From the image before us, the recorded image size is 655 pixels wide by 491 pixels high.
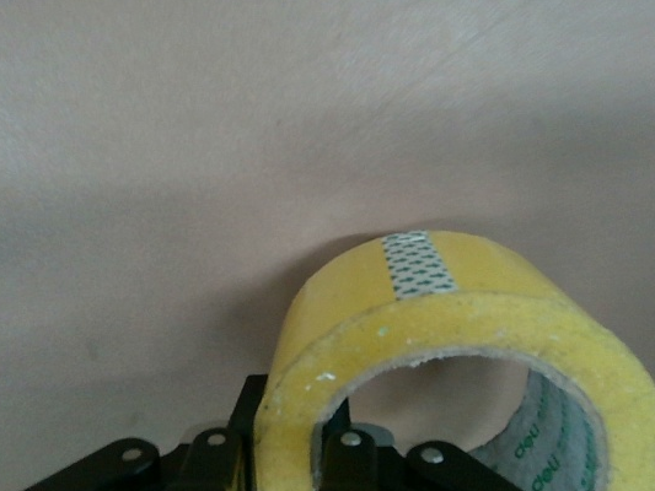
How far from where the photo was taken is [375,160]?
6.77 inches

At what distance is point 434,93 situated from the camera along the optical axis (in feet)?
0.559

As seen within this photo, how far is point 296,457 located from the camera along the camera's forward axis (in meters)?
0.122

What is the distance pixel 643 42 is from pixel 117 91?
0.630 feet

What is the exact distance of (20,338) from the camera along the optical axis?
0.165 metres

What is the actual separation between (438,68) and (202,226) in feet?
0.330

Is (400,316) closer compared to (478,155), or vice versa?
(400,316)

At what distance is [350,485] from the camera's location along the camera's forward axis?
94 millimetres

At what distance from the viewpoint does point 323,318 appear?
123 mm

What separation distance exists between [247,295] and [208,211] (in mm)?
34

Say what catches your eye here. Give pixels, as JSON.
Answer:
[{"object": "tape", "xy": [468, 362]}]

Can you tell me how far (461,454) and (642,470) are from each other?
5.1cm

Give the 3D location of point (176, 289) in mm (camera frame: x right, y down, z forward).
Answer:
(-54, 16, 170)

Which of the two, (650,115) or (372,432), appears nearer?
(372,432)

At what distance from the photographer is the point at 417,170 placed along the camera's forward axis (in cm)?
17.5

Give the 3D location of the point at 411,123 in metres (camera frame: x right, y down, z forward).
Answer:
(0.030, -0.044, 0.171)

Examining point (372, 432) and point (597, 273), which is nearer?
point (372, 432)

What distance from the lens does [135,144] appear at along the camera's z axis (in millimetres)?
157
